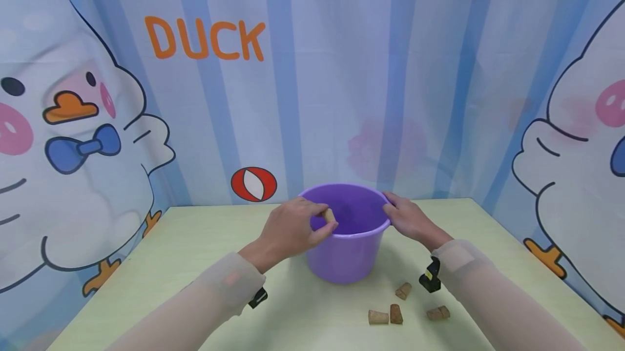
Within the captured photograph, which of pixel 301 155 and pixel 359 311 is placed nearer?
pixel 359 311

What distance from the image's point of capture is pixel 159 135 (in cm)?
69.8

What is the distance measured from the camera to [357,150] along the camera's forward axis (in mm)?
752

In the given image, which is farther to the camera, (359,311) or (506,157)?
(506,157)

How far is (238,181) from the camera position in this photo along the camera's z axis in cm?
78.4

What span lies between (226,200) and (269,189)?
0.492 feet

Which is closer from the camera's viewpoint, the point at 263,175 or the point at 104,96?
the point at 104,96

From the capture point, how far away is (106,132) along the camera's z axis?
1.733 feet

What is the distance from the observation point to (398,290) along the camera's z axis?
1.681 ft

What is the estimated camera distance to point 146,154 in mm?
706

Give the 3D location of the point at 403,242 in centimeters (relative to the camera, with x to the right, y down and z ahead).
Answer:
(24.3, 19.9, 67.9)

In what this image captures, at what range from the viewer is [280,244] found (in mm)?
369

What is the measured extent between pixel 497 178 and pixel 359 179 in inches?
15.14

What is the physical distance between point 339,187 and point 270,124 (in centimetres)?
26.8

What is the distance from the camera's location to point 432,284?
16.28 inches

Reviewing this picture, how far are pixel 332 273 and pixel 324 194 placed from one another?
0.231 meters

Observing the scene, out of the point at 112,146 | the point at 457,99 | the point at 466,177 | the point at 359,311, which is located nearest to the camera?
the point at 359,311

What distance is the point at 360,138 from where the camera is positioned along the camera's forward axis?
2.391 ft

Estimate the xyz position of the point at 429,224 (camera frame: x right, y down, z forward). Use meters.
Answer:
(0.200, 0.093, 0.435)

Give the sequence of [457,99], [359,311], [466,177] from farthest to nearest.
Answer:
[466,177] → [457,99] → [359,311]

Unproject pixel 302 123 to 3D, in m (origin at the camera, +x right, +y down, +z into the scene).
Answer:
(-0.031, -0.159, 0.696)

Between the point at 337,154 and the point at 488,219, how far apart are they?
475mm

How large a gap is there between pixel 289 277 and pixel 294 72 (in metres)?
0.536
